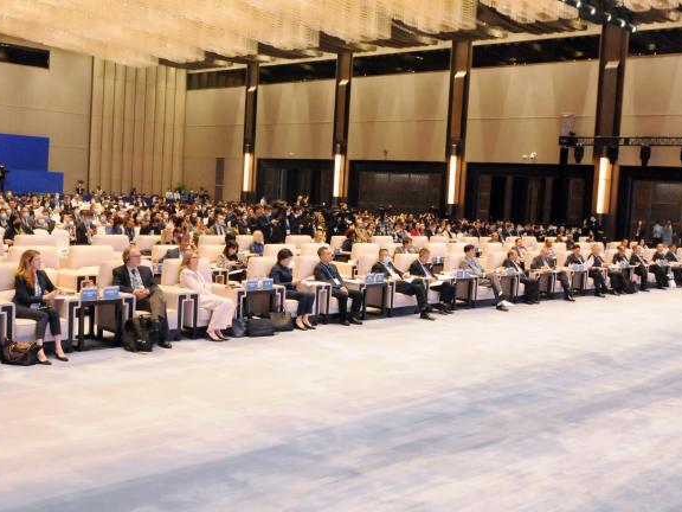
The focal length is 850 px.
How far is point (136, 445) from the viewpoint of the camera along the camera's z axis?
576 centimetres

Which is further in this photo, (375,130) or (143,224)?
(375,130)

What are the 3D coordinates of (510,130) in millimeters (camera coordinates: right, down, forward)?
(5698, -4189, 28557)

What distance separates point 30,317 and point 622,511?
18.6ft

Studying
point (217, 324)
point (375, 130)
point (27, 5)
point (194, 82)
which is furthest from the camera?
point (194, 82)

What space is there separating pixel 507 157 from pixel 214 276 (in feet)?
61.4

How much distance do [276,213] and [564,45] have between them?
13.0 m

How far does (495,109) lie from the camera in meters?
28.9

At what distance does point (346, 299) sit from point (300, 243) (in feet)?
15.5

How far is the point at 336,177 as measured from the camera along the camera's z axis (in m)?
33.6

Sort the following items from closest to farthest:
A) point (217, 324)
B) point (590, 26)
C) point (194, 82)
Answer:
1. point (217, 324)
2. point (590, 26)
3. point (194, 82)

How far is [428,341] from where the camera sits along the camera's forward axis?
10.3 m

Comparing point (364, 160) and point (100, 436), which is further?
point (364, 160)

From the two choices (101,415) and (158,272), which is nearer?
(101,415)

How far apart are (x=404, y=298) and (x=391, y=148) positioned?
2028 centimetres

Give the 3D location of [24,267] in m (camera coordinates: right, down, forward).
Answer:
(-3.09, 0.11, 8.37)

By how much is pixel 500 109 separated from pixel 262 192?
12.5 meters

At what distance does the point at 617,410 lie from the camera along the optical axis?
24.1ft

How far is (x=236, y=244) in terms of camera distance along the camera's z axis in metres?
12.2

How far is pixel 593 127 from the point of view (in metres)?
26.5

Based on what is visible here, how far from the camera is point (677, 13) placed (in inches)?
807

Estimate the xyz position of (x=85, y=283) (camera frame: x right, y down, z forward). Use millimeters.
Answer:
(-2681, 292, 9019)

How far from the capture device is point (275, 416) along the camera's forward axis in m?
6.63
